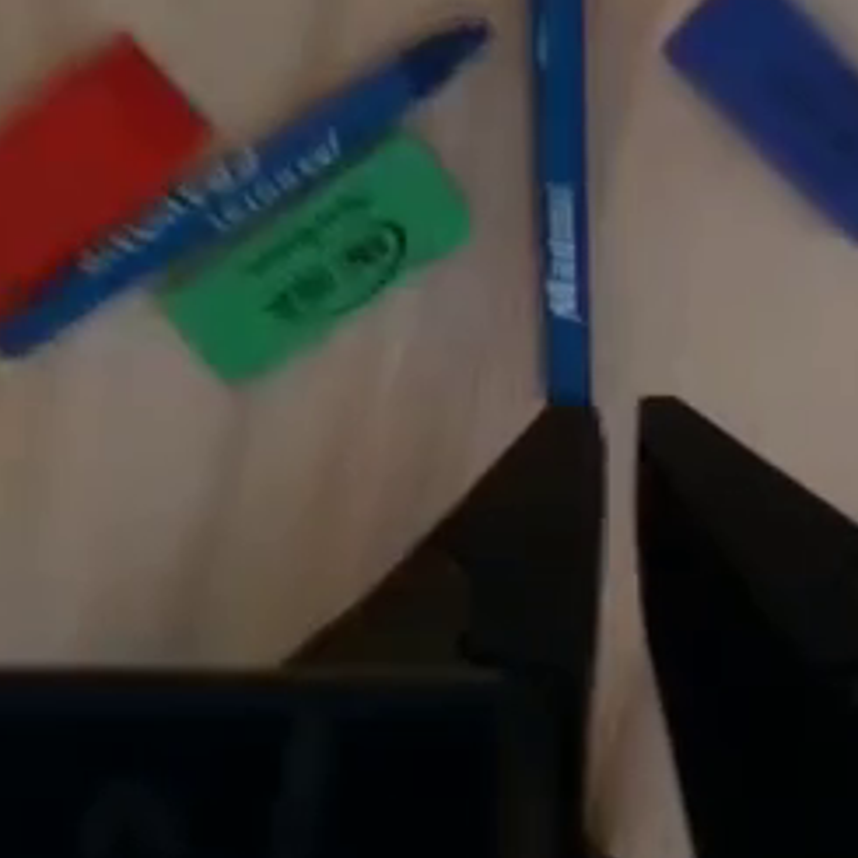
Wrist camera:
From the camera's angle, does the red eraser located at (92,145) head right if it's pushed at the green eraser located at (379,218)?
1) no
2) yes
2) yes

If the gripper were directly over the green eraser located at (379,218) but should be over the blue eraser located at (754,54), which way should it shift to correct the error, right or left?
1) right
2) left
1) right

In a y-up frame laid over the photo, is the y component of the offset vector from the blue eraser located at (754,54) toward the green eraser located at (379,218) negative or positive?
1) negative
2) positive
1) negative

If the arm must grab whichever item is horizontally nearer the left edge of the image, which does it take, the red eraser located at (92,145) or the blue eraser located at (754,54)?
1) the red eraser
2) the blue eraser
1) the red eraser

